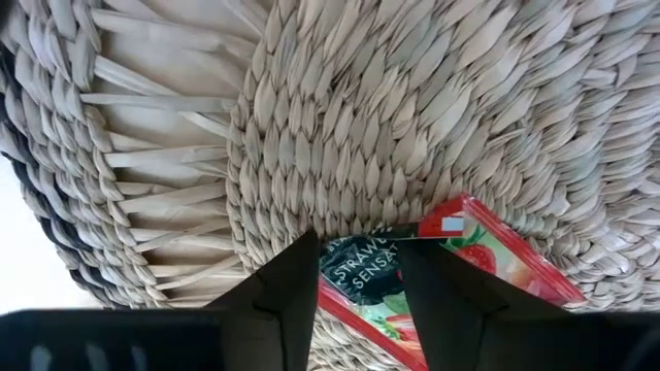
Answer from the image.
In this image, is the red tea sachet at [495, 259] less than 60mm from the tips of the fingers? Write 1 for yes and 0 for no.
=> 1
